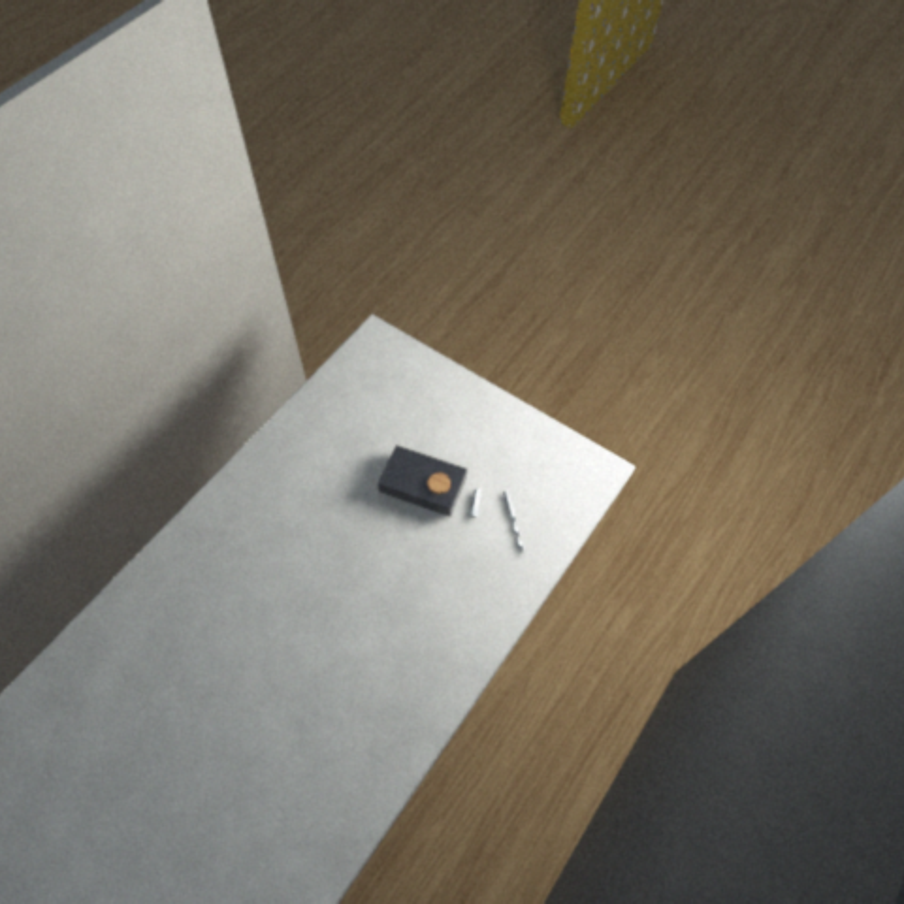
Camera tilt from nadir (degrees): 29
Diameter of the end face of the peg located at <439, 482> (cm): 3
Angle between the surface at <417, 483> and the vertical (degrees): 90
